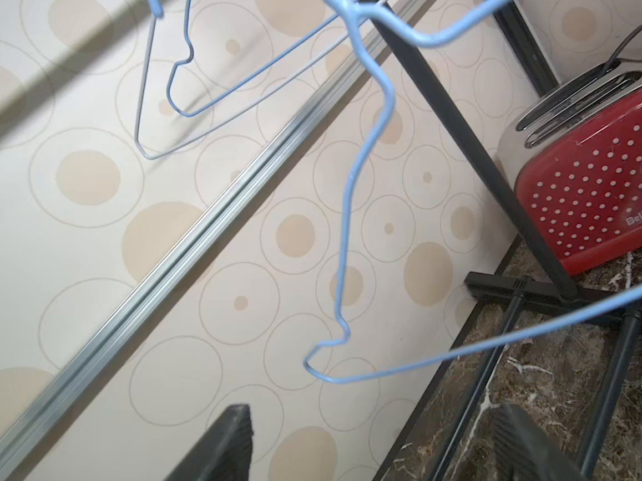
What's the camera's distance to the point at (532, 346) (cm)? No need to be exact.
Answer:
The point at (532, 346) sits about 51 centimetres away.
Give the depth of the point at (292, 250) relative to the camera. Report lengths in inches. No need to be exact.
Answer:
About 22 inches.
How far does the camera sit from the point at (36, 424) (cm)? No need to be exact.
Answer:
44 centimetres, roughly.
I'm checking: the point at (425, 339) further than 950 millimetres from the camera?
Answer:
no
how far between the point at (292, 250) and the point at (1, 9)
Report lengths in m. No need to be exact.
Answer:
Around 0.39 metres.
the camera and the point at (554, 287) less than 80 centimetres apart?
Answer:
yes
